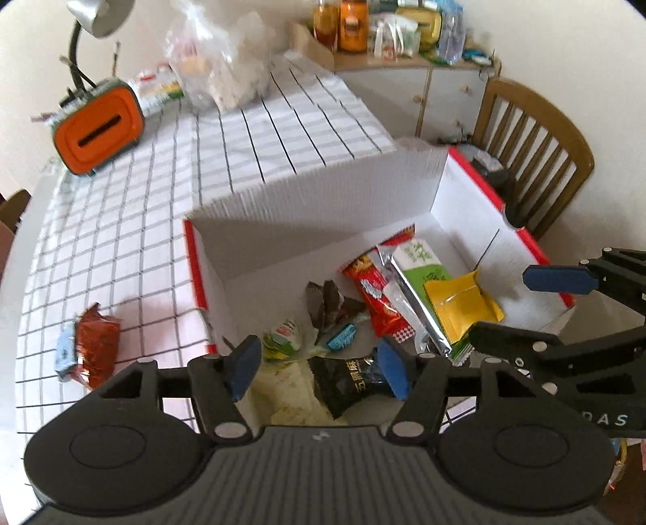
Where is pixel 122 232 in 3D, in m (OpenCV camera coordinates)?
(-0.295, -0.055, 0.381)

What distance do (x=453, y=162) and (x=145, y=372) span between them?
322 mm

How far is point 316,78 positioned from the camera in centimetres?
61.0

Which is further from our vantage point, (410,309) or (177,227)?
(177,227)

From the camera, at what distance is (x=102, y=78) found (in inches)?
24.12

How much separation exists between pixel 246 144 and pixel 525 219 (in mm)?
842

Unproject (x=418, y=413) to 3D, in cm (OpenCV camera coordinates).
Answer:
(2.4, 3.5, 6.6)

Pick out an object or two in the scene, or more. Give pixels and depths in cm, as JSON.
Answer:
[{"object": "blue candy", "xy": [341, 337], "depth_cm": 27.8}, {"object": "black packet", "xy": [351, 382], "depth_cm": 22.9}, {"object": "white cardboard box", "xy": [198, 263], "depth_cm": 22.2}, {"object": "green candy", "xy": [283, 335], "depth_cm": 27.7}, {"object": "red packet", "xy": [372, 295], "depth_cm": 28.6}, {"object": "red-brown packet", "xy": [95, 343], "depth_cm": 24.2}]

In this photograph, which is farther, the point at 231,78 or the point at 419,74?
the point at 419,74

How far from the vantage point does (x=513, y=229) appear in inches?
9.25

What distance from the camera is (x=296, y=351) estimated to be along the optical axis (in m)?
0.272

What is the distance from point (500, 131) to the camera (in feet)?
2.605

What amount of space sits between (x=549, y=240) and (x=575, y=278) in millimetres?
829

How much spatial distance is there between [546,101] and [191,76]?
0.907m

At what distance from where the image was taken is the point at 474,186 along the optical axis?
0.269m

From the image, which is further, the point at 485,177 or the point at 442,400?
the point at 485,177

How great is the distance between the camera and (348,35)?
626 millimetres

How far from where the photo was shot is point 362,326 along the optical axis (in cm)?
29.8
